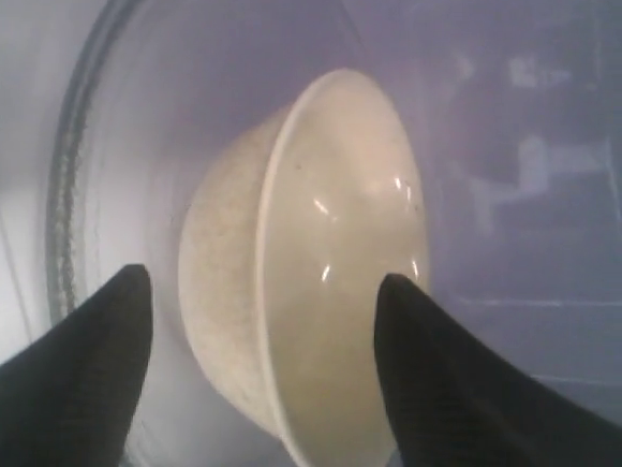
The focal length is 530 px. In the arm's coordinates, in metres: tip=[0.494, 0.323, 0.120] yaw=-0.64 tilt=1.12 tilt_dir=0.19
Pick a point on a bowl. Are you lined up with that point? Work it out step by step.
Bowl: pixel (304, 214)
Spot straight below the gripper: (244, 330)
Error right in the image ≈ 0.054 m
Error up in the image ≈ 0.046 m
Image right, in the arm's axes = (cos(yaw), sin(yaw)) = (cos(-0.64), sin(-0.64)) = (0.802, -0.597)
Image up, in the arm's axes = (-sin(yaw), cos(yaw)) = (0.597, 0.802)
Move = error right × image right + error up × image up = 0.054 × (0.802, -0.597) + 0.046 × (0.597, 0.802) = (0.071, 0.005) m
Target = tip + move = (0.494, 0.323) + (0.071, 0.005) = (0.565, 0.328) m
Distance to move = √(0.071² + 0.005²) = 0.071 m
Lined up (within 0.02 m)? 0.071 ≥ 0.02, so no
